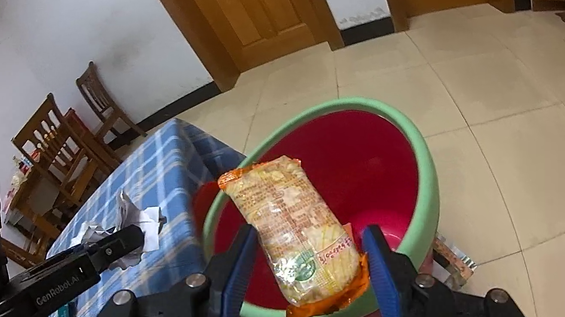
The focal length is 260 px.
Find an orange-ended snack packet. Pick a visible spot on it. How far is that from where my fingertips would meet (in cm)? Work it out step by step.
Where the fingertips would meet: at (311, 236), depth ≈ 12.9 cm
Orange-ended snack packet: at (316, 264), depth ≈ 10.4 cm
Ahead = object depth - fingertip depth = 10.4 - 12.9 = -2.5 cm
Right of the fingertips ≈ 0.2 cm
Down from the fingertips ≈ 0.5 cm
Straight-line distance = √(ahead² + right² + down²) = √((-2.5)² + 0.2² + 0.5²) = 2.6 cm
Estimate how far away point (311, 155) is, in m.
0.354
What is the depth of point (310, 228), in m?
0.115
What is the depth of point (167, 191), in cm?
29.8
